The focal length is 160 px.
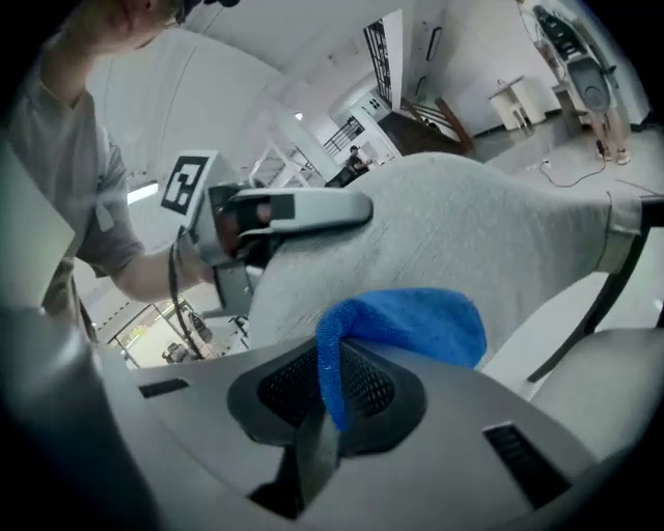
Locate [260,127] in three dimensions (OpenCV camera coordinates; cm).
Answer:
(-116.2, -220.2, 196.2)

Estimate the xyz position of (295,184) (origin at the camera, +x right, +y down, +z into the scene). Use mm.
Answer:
(-498, -1048, 1955)

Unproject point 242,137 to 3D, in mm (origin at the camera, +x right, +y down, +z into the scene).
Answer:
(-1503, -2084, 2003)

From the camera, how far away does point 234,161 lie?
2.345 meters

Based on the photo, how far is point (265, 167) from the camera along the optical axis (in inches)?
71.47

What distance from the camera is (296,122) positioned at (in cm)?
167.0

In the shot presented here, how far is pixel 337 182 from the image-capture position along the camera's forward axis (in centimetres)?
161.4

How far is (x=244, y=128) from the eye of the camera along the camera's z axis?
188.7 centimetres

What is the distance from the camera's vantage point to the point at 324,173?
6.315 feet

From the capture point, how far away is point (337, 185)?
1619 millimetres

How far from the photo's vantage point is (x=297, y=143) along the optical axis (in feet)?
5.982

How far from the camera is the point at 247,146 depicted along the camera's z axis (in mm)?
2200
